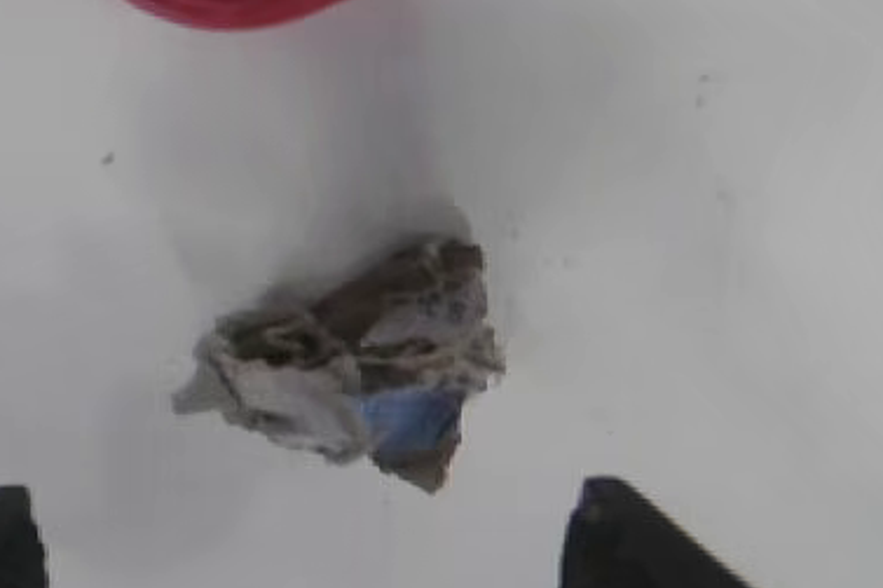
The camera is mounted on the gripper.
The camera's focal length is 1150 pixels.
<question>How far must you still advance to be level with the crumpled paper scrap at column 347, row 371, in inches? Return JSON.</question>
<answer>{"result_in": 0.8}</answer>
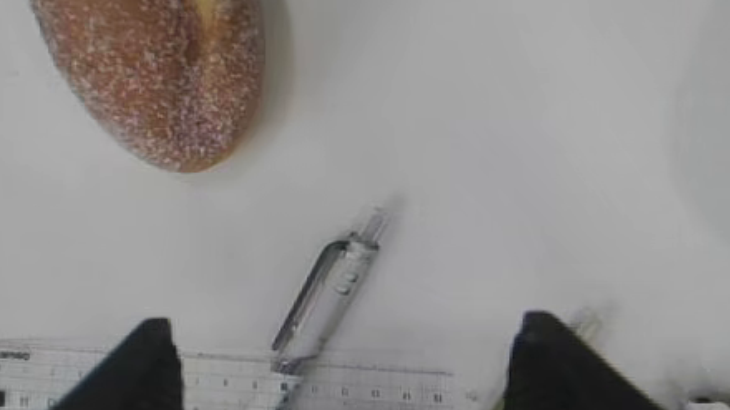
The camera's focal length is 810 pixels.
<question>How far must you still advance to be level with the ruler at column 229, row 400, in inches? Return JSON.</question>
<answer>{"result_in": 4.6}</answer>
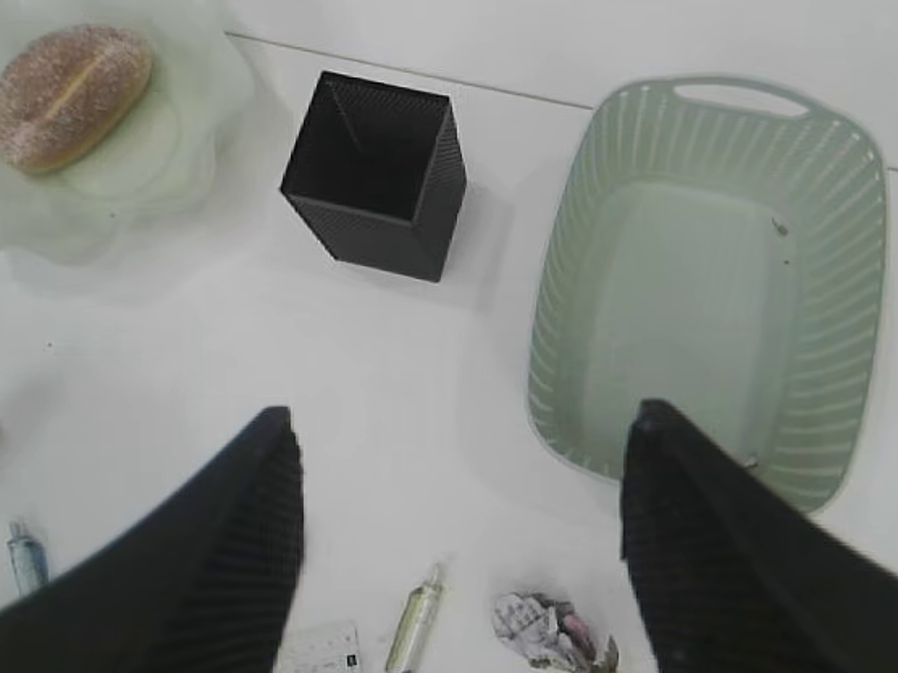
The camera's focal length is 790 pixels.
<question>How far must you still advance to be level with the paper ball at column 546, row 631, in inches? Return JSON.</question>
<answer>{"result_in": 7.8}</answer>
